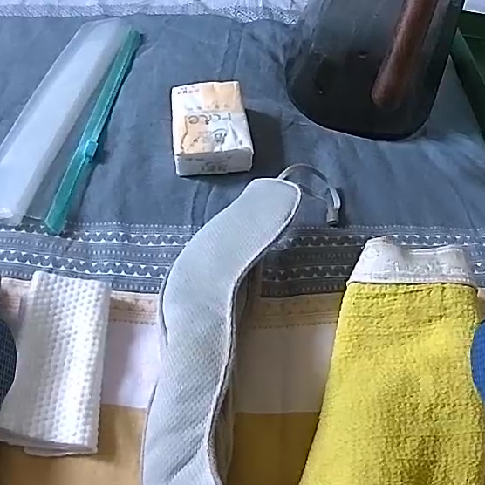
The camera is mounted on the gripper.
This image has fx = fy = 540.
Rotate this picture by 180°. Which side is the light grey eye mask on relative to the yellow towel mitt, left or right? right
Sorting the yellow towel mitt and the tissue pack by pixel x in ascending order, which comes first, the tissue pack or the yellow towel mitt? the tissue pack
If depth is the z coordinate along the optical axis, pointing away from the lens, is the depth of the tissue pack higher than that of the yellow towel mitt? yes
Towing the tissue pack and the yellow towel mitt away from the lens together, is the tissue pack the trailing one? no
